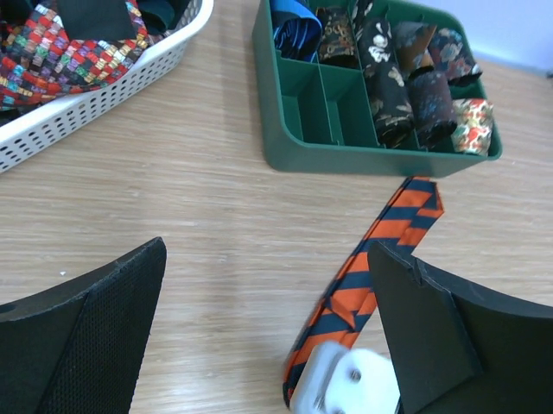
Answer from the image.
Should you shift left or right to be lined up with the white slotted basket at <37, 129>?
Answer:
left
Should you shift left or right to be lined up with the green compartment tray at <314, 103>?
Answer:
right
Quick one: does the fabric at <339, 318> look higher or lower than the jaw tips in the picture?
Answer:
lower
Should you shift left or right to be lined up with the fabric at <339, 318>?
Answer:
right
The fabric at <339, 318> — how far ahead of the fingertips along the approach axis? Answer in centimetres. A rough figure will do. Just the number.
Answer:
6
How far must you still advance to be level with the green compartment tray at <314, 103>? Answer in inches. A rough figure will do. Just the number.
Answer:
11
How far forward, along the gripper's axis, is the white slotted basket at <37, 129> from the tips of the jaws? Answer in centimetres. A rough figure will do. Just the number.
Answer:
14
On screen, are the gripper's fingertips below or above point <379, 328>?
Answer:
above
